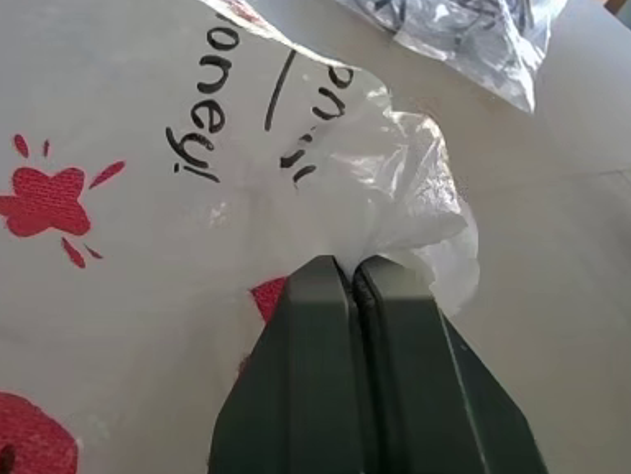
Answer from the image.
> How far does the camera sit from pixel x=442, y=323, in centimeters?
7.6 cm.
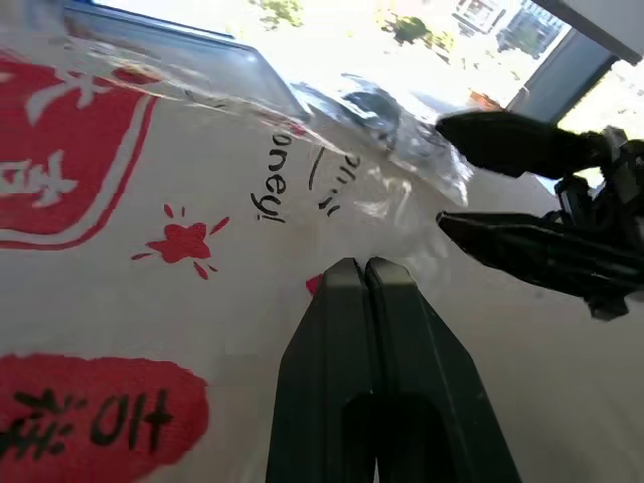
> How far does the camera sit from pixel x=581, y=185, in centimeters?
19.5 cm.
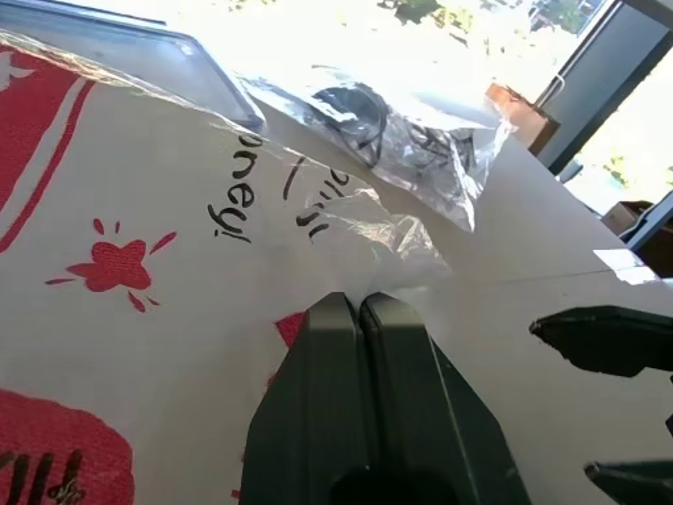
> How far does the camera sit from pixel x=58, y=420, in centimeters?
8.1 cm.
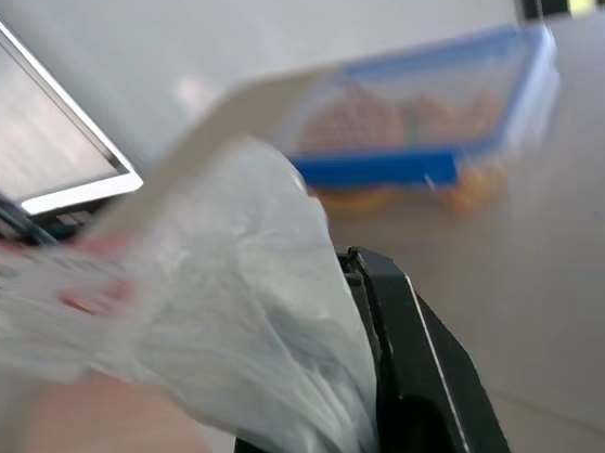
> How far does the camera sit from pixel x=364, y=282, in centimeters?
7.4 cm.
